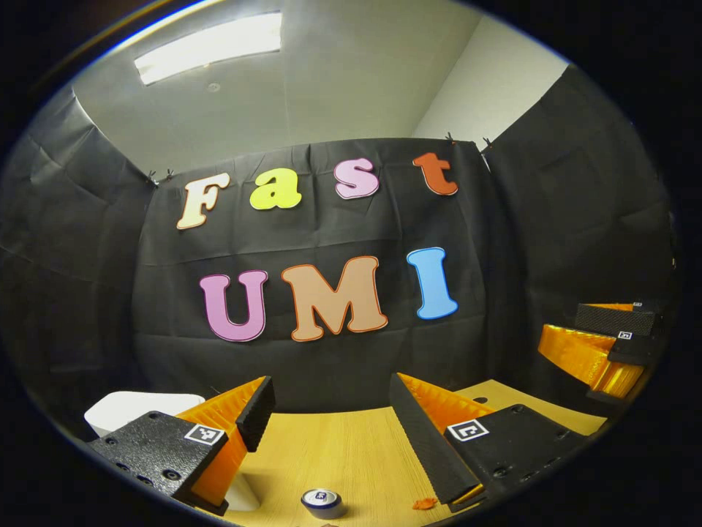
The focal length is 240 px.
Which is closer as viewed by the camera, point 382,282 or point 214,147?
point 382,282

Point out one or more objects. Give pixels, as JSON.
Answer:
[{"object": "pop can", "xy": [322, 502]}, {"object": "small orange scrap", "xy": [424, 503]}, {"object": "wooden desktop", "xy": [338, 454]}, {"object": "white bin", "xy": [133, 410]}]

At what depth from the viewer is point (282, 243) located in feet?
2.728

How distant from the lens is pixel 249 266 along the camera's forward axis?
804 mm

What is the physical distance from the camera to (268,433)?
19.20 inches

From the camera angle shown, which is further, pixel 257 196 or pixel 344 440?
pixel 257 196

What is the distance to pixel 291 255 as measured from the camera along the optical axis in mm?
816

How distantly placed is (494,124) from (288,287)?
1.402 m

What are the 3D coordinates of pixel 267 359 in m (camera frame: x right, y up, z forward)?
(-0.295, -0.395, 0.729)

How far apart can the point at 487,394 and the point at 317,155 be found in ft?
4.193

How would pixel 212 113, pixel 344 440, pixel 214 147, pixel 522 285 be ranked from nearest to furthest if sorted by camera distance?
pixel 344 440
pixel 522 285
pixel 212 113
pixel 214 147

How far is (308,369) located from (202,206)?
3.003 ft

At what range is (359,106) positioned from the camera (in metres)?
1.658

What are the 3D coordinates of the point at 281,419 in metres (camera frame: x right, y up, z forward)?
(-0.223, -0.610, 0.603)

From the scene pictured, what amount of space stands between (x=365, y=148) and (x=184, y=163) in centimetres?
227.9

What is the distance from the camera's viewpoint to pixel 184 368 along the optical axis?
0.674m

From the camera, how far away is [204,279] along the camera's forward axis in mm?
781

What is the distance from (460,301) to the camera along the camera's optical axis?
77.5 cm
